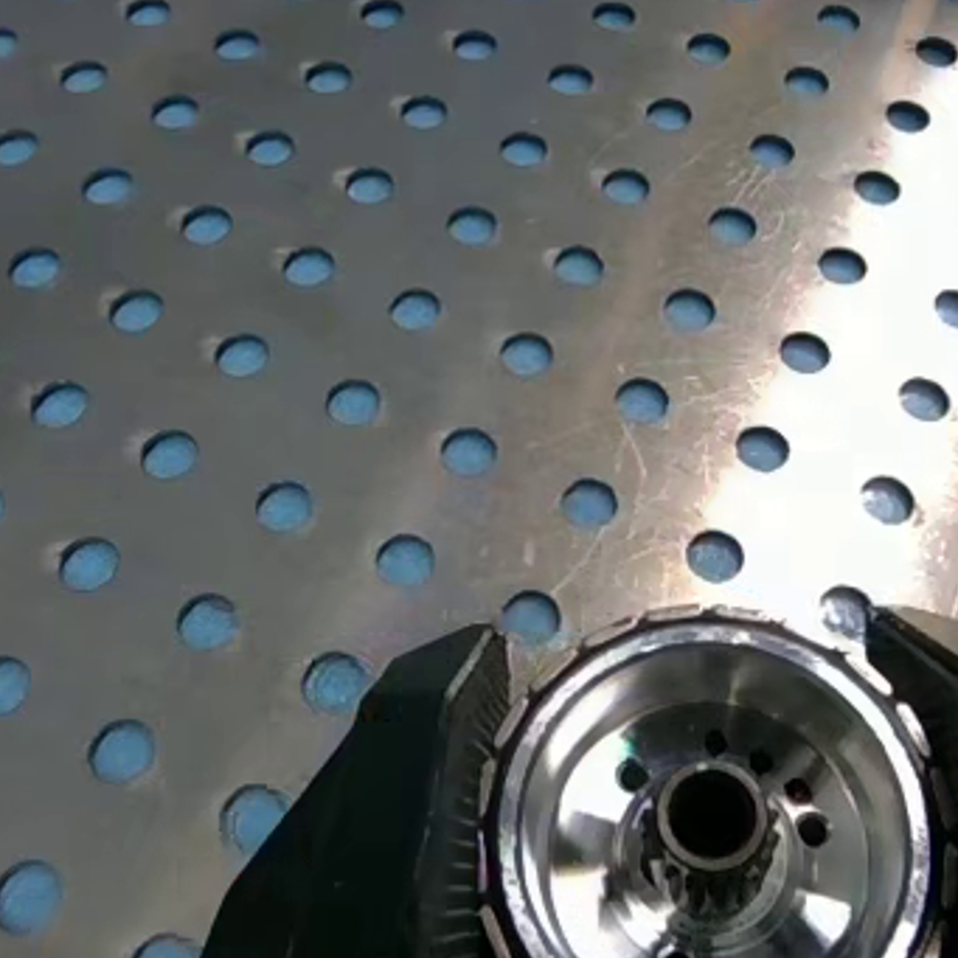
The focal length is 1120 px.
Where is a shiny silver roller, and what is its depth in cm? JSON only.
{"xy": [714, 847], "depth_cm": 9.6}
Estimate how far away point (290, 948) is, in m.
0.067
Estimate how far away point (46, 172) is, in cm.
15.2
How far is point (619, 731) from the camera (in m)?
0.103
